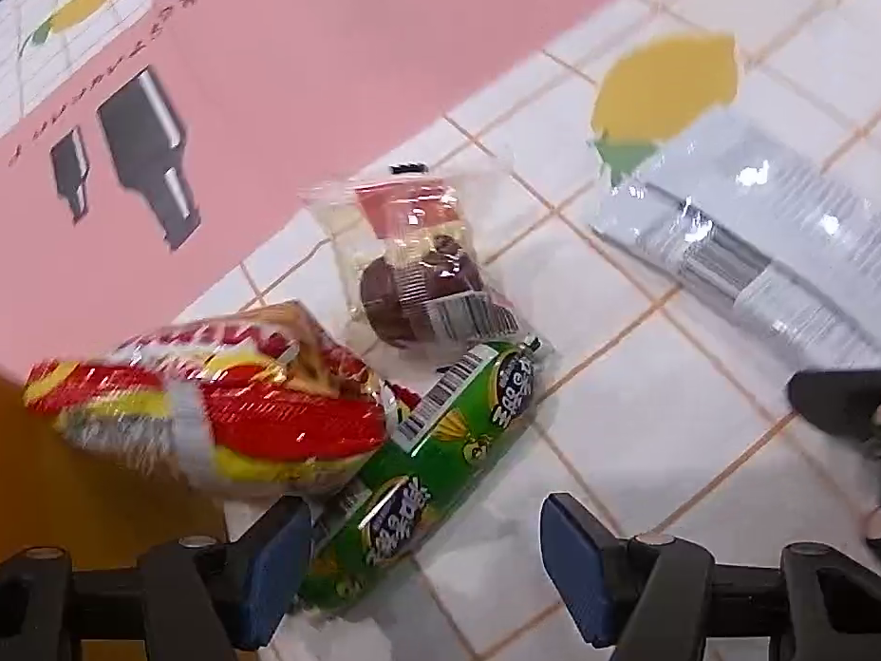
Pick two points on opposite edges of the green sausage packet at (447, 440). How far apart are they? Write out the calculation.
True size ≈ 9.1 cm
Endpoints: (304, 604), (536, 339)
Apparent size = √((536 − 304)² + (604 − 339)²) = 352 px
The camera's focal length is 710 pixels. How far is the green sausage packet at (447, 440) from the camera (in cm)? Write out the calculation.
Distance = focal length × true size ÷ apparent size = 710 × 9.1 ÷ 352 = 18.4 cm
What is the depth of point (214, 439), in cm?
14.7
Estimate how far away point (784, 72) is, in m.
0.213
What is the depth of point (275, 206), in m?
0.272
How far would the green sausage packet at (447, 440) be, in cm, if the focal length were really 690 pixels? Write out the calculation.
Distance = focal length × true size ÷ apparent size = 690 × 9.1 ÷ 352 = 17.8 cm
